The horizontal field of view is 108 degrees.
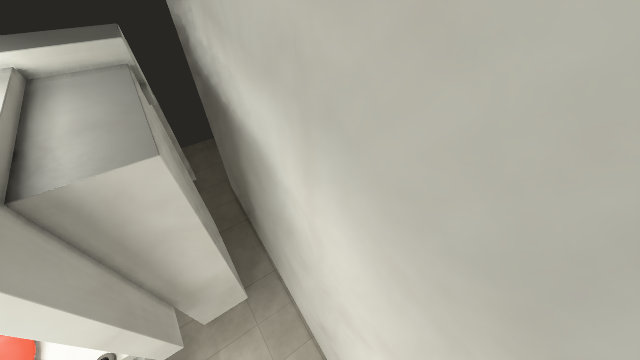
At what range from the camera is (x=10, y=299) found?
0.49 m

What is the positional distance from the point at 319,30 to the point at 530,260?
372mm

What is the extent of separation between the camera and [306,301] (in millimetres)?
1423

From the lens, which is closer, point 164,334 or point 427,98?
point 427,98

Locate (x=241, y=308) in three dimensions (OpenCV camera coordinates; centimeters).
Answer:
(-62.0, 101.4, 186.1)

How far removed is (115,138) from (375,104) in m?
0.82

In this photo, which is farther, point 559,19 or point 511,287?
point 511,287

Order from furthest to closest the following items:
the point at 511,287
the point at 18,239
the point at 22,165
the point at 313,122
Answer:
the point at 22,165 > the point at 18,239 > the point at 313,122 > the point at 511,287

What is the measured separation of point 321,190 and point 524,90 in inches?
16.84

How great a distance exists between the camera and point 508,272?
0.800ft

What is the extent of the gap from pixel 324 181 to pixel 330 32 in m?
0.29

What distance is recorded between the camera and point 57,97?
2.776ft

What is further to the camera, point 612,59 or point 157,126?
point 157,126

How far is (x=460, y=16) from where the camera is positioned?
190 mm

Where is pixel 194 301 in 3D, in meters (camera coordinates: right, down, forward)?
(-0.748, 0.724, 1.406)

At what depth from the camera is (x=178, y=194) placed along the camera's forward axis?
0.83m

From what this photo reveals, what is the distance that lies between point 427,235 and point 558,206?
0.502 feet

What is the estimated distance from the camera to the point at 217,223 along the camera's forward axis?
7.645 feet

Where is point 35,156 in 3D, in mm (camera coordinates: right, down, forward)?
(-797, -66, 661)

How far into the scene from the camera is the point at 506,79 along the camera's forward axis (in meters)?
0.18

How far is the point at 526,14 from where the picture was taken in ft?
0.52

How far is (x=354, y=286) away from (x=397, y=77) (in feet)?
1.80

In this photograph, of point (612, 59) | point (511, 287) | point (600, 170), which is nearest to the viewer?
point (612, 59)
